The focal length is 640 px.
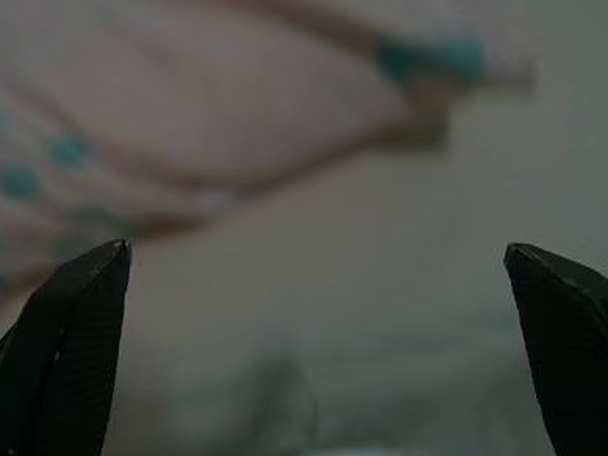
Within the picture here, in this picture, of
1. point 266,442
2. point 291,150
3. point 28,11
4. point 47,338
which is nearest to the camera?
point 47,338

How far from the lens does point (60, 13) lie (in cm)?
21.1

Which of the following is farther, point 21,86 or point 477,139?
point 477,139

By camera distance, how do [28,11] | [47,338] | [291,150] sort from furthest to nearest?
1. [291,150]
2. [28,11]
3. [47,338]

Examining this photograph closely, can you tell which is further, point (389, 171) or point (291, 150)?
point (389, 171)

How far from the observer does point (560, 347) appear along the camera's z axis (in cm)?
9.7

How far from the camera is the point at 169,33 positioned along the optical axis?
0.220 metres

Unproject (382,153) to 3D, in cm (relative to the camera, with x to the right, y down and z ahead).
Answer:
(4.1, -4.0, 34.1)

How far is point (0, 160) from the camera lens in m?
0.213

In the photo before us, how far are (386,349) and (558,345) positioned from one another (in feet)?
0.717

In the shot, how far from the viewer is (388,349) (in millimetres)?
312

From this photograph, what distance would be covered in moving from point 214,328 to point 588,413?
0.728 feet

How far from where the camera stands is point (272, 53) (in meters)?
0.231

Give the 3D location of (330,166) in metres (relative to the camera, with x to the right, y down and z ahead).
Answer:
(0.014, -0.032, 0.330)

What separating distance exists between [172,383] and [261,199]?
0.097 metres

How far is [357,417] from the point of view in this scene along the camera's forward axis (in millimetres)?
329

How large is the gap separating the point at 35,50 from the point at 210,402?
0.563 ft

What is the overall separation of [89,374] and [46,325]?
0.011 meters

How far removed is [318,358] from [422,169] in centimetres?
11.5

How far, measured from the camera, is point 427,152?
349 mm

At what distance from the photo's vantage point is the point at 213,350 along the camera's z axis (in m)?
0.293

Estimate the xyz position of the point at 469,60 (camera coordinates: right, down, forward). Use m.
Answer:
(0.061, -0.062, 0.233)

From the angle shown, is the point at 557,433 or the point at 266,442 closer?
the point at 557,433
